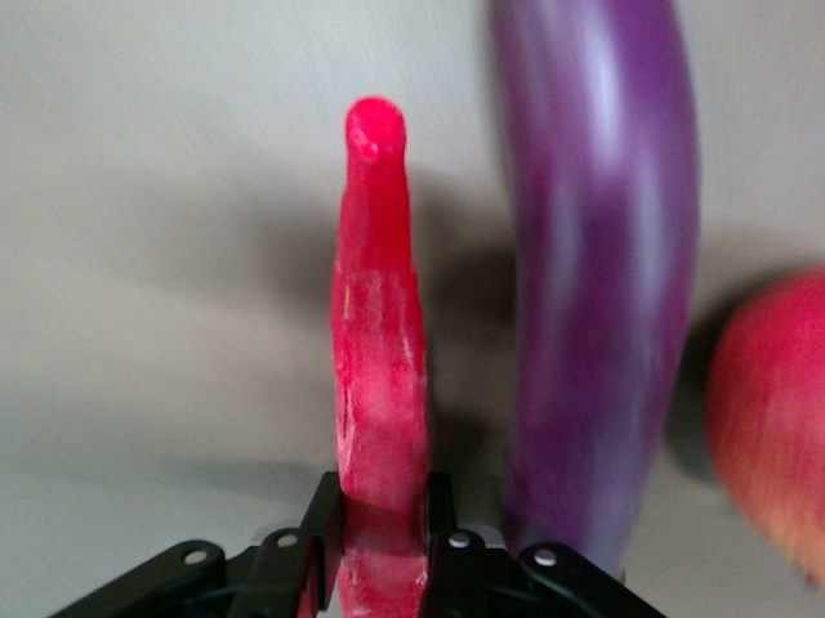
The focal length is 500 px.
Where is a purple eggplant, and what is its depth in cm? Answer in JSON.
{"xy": [594, 77], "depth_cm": 10.6}
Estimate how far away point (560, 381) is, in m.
0.128
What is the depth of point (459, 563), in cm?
10.7
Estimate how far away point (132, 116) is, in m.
0.131
